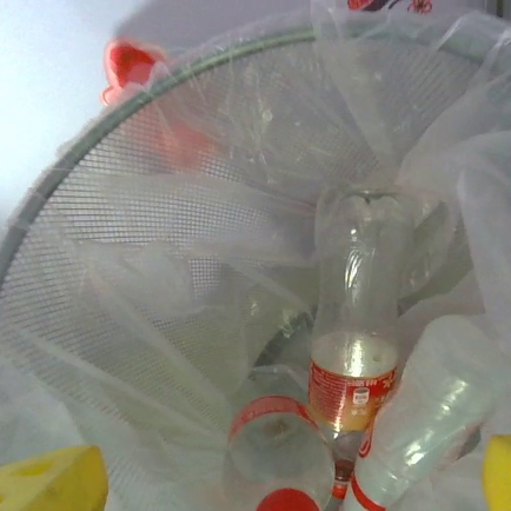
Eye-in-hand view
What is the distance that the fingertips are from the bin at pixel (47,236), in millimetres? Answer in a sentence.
The Euclidean distance from the gripper fingertips to the bin at pixel (47,236) is 203 mm.
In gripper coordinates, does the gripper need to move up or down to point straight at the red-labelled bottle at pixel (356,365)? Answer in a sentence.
For pointing at the red-labelled bottle at pixel (356,365), the required vertical shift in gripper coordinates is down.
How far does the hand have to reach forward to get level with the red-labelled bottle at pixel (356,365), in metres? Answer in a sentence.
The approach-axis offset between the TCP and the red-labelled bottle at pixel (356,365) is 0.16 m.
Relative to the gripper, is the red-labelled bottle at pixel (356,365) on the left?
No.
